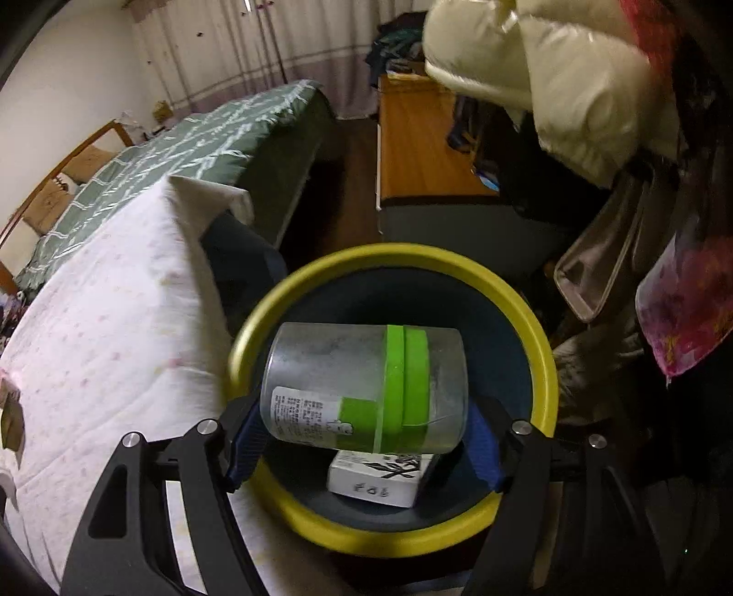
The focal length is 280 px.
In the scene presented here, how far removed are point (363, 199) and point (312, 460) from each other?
5.012 ft

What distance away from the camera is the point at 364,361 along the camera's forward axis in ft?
0.31

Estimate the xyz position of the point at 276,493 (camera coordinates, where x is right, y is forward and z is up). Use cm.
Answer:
(-5.3, 13.4, -11.6)

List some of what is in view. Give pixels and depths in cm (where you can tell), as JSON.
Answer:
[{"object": "white carton", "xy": [380, 477], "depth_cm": 19.1}, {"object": "green band", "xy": [395, 389]}, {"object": "wooden desk", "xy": [412, 138], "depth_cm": 66.5}]

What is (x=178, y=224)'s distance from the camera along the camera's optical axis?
0.24m

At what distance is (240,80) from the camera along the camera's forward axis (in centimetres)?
197.2

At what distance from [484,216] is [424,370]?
0.50 metres

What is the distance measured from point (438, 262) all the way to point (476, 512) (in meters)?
0.19

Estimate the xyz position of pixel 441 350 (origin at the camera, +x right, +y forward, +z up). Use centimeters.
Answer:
(2.8, 9.6, -1.8)

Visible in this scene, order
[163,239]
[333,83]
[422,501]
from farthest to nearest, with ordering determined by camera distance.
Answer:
[333,83] → [163,239] → [422,501]

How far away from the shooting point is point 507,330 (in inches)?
7.89

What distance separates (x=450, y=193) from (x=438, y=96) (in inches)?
31.89

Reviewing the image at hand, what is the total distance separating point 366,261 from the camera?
243 mm

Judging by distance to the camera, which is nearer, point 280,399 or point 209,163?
point 280,399

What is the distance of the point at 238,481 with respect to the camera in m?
0.06

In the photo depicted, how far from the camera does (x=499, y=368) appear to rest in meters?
0.21

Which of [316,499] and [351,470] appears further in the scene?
[351,470]

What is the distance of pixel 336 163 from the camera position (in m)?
1.88
